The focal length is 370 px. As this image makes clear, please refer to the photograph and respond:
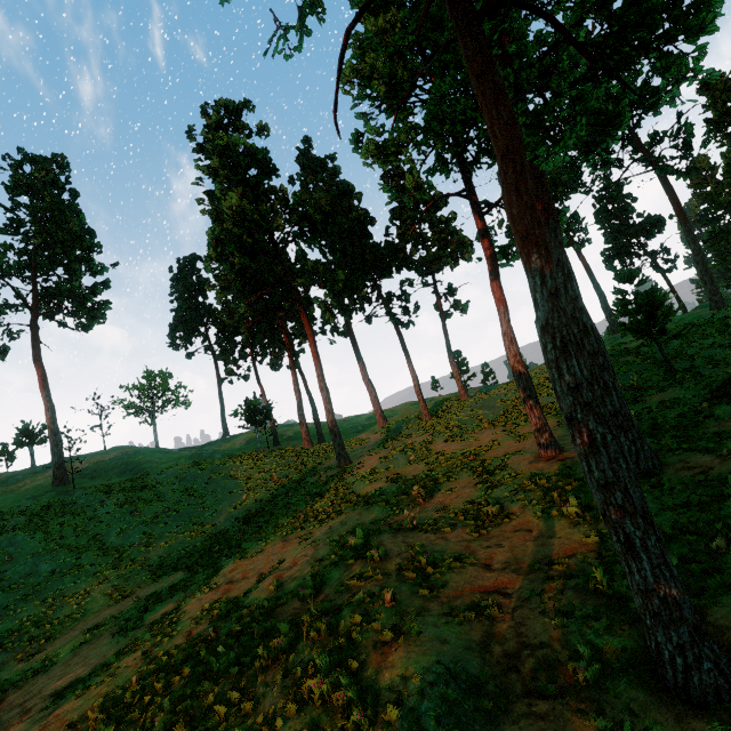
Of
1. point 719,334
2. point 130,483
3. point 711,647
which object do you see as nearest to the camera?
point 711,647

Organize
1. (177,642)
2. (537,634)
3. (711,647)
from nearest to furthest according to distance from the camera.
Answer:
(711,647) → (537,634) → (177,642)

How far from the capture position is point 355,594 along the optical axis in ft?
28.9

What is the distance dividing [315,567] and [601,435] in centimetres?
1002

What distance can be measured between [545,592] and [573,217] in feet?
144

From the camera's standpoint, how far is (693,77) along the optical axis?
269 inches

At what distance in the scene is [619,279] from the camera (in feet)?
67.7

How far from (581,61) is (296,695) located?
1937 cm

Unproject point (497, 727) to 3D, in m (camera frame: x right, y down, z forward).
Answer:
(1.85, 5.07, 5.12)

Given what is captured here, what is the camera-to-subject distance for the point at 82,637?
15297mm

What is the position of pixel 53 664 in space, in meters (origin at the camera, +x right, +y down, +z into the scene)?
(-11.91, 11.39, 13.94)

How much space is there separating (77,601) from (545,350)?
81.0 ft

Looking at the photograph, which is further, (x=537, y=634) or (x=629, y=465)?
(x=537, y=634)

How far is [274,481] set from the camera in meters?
27.5

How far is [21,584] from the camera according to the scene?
1941 centimetres

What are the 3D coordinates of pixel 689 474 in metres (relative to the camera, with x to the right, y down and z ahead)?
(8.06, 2.72, 9.10)

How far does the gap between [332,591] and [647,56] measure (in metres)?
13.1

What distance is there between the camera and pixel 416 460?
21.7m

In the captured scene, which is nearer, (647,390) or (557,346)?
(557,346)

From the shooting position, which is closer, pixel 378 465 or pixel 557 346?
pixel 557 346

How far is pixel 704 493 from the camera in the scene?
26.3ft

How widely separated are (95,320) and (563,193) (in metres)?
55.8

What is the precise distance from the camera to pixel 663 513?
8.27 meters
